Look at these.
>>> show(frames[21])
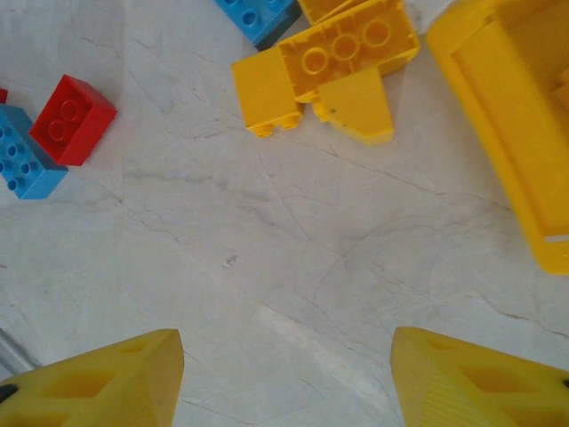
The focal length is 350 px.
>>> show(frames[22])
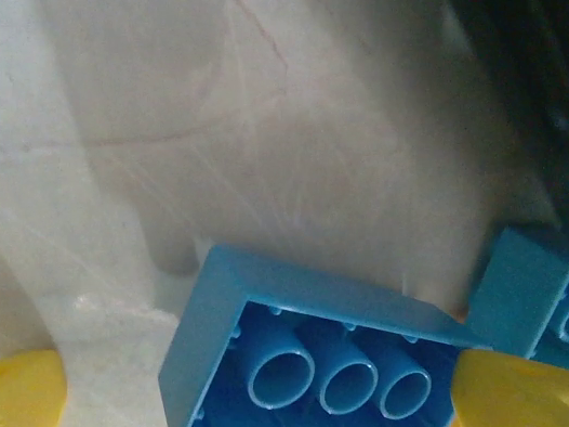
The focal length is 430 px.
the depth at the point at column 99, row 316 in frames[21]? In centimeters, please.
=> 25.0
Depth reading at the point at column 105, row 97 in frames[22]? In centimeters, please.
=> 7.1
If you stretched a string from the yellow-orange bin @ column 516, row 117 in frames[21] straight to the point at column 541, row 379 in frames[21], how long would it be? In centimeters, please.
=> 11.4
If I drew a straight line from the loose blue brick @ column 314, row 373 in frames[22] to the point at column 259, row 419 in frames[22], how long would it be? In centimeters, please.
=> 1.5
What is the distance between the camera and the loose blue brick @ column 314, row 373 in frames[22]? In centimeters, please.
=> 8.6
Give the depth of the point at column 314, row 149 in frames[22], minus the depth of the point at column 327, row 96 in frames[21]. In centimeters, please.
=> -7.8
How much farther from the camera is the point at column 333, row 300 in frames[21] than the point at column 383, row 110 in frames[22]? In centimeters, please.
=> 11.4
